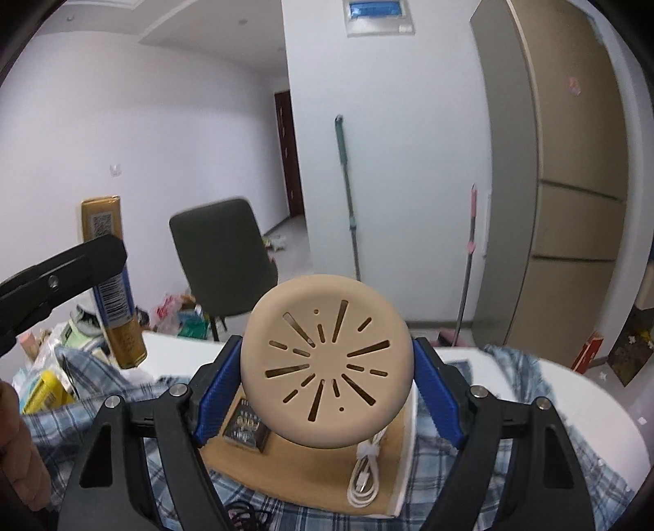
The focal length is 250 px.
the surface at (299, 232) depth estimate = 3.46 m.
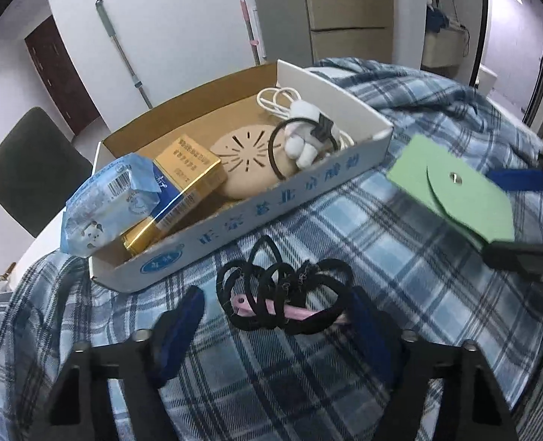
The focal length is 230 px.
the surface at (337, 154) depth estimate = 0.14 m.
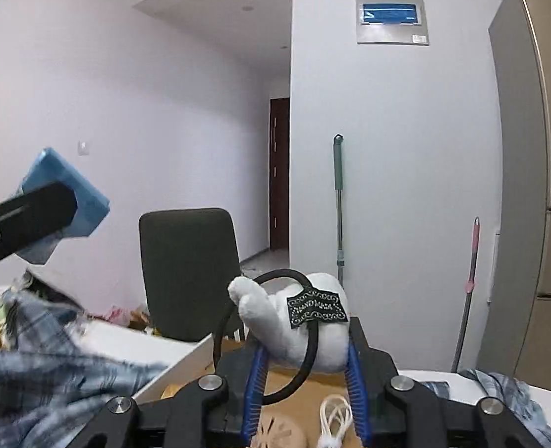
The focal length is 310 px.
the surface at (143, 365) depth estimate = 0.37 m.
